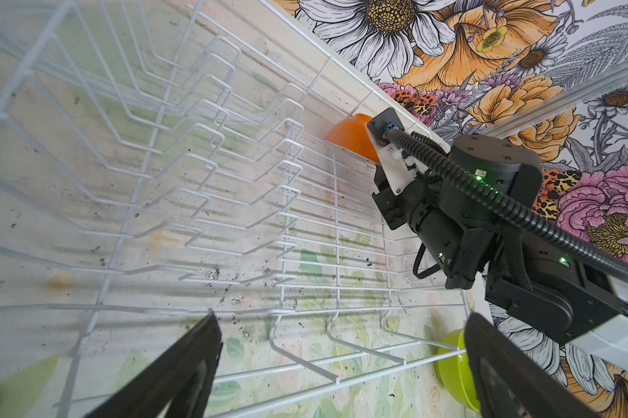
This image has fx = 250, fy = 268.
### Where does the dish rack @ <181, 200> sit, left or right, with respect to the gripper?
left

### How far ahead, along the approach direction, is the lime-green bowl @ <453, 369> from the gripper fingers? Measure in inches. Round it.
7in

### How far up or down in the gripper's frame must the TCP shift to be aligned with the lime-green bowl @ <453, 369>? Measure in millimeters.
336mm down

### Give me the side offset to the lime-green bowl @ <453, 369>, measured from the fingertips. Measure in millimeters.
179mm right

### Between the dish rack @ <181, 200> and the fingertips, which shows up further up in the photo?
the dish rack @ <181, 200>

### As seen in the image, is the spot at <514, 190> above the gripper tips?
yes

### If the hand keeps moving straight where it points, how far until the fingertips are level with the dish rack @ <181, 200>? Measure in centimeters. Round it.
16cm

